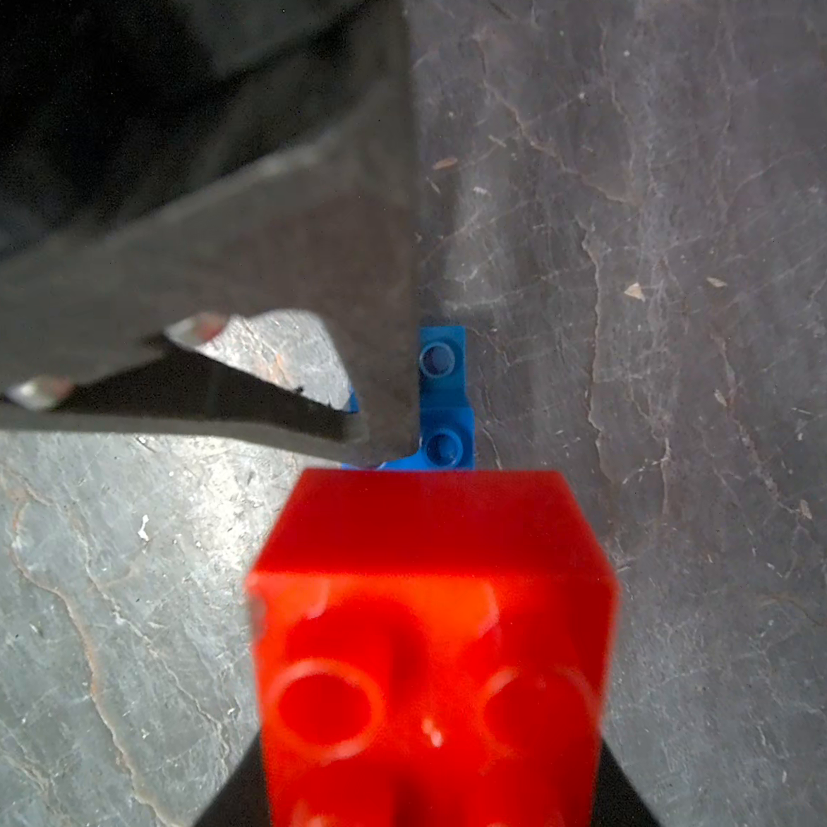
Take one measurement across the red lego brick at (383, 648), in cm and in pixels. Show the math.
Physical size ~ 4.1 cm
Endpoints: (254, 648), (609, 648)
Size in pixels = 609 - 254 = 355 px
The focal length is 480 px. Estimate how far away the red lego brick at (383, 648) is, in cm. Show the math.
Distance = focal length * physical size / size in pixels = 480 * 4.1 / 355 = 5.5 cm
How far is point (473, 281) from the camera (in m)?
0.141
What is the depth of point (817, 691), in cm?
16.7
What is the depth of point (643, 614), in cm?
16.1
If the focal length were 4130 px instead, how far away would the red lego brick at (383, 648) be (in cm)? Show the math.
Distance = focal length * physical size / size in pixels = 4130 * 4.1 / 355 = 47.7 cm
